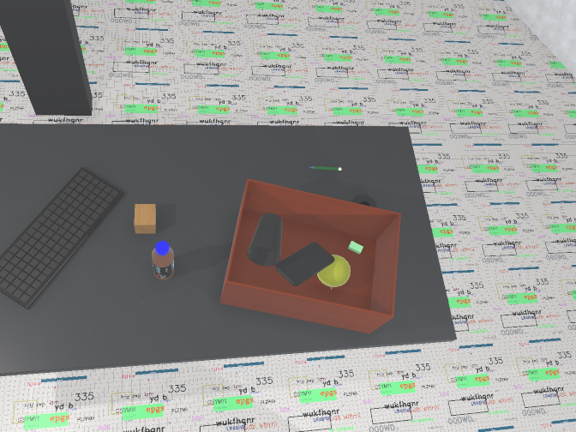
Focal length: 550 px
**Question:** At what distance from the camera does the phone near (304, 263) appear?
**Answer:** 1.30 m

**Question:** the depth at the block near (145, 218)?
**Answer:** 1.33 m

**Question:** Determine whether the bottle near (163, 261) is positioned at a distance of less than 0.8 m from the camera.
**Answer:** nope

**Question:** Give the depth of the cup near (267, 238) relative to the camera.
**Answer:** 1.24 m

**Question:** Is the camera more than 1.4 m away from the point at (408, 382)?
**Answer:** yep

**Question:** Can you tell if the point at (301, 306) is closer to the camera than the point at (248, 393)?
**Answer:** yep

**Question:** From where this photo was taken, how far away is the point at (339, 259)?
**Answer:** 1.35 m

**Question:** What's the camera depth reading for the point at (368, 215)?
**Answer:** 1.36 m

